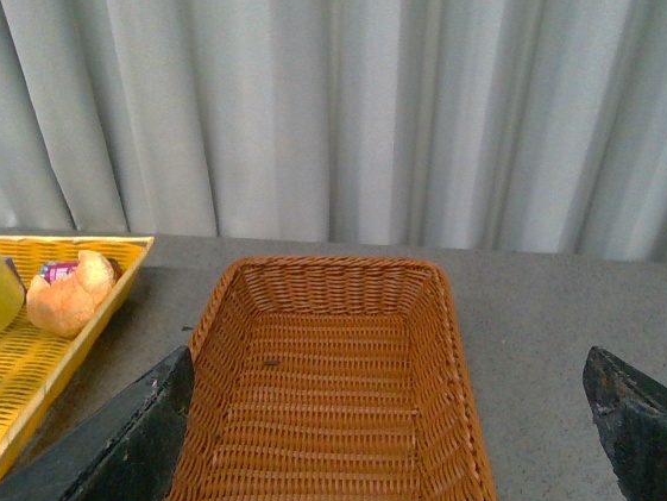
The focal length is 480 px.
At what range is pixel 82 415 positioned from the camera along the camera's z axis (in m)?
0.43

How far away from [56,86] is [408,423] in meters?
0.58

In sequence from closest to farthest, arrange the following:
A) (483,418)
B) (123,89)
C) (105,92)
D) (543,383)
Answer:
(483,418) < (543,383) < (123,89) < (105,92)

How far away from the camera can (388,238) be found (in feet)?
2.33

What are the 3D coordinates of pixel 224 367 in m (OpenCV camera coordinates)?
(-0.102, 0.109, 0.444)

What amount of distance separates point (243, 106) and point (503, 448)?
49.8 centimetres

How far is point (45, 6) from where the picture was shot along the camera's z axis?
1.841 feet

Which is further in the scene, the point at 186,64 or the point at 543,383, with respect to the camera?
the point at 186,64

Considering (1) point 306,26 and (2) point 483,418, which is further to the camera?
(1) point 306,26

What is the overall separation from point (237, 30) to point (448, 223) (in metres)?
0.39

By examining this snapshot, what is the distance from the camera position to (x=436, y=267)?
517mm

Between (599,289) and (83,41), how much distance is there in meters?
0.74

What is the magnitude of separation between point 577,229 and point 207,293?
53.1 cm

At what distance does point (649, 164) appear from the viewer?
607mm

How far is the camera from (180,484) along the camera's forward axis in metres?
0.34

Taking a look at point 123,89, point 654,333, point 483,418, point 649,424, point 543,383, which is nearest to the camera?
point 649,424

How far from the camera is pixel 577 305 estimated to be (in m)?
0.57

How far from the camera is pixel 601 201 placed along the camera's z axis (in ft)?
2.23

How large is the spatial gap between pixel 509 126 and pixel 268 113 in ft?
1.07

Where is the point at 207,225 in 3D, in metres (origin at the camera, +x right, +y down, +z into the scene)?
(-0.191, -0.038, 0.720)

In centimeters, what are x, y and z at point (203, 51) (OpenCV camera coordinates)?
(-16.6, -25.5, 60.8)

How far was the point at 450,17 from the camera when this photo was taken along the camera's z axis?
577 millimetres

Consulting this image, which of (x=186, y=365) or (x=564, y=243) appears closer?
(x=186, y=365)
